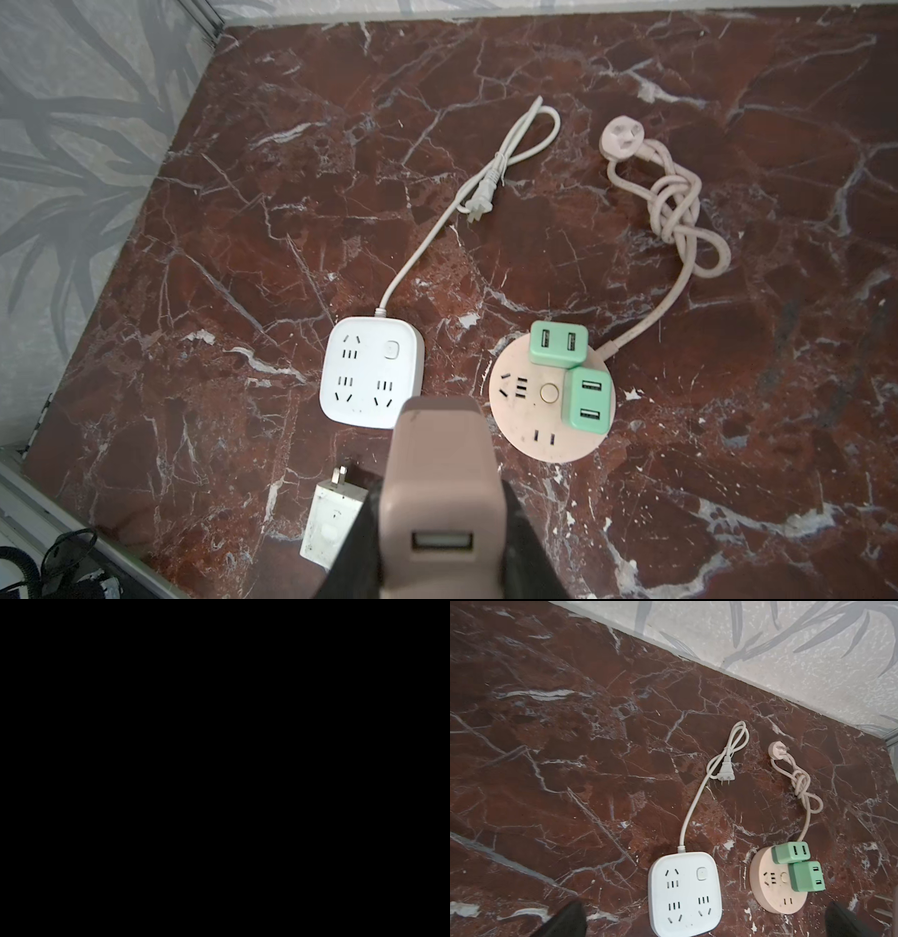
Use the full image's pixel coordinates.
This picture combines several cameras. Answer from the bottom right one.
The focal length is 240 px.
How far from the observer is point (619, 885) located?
0.327 meters

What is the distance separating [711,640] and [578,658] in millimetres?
276

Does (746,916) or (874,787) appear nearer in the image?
(746,916)

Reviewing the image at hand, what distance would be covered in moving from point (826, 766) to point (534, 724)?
0.599 meters

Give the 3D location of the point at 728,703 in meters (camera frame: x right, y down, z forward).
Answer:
(0.123, -0.135, 0.521)

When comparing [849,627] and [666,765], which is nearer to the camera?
[666,765]

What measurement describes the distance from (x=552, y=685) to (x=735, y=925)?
457 mm

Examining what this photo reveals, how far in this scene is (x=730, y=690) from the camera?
537mm

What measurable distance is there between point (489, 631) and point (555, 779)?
253mm

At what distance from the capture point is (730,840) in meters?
0.396

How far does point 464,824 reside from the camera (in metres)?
0.315

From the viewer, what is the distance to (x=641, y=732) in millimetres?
430

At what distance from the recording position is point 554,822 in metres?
0.339

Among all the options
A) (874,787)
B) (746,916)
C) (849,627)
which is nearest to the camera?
(746,916)

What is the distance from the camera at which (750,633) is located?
0.509 meters

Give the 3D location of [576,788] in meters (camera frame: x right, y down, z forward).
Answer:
(-0.137, 0.027, 0.364)

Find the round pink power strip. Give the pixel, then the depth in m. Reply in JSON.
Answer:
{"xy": [776, 889], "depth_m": 0.351}

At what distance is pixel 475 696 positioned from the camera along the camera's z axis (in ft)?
1.247
